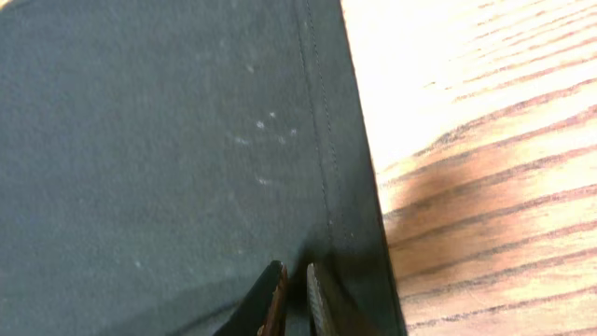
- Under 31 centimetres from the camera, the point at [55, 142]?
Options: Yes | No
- Yes
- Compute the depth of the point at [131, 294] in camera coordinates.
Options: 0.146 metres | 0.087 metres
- 0.146 metres
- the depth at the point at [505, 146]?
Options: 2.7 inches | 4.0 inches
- 4.0 inches
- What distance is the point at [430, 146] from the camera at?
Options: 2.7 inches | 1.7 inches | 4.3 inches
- 4.3 inches
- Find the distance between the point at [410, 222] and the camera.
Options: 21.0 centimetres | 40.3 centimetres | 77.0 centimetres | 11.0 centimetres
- 11.0 centimetres
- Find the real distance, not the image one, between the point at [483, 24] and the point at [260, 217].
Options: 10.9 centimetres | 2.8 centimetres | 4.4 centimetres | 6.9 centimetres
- 10.9 centimetres
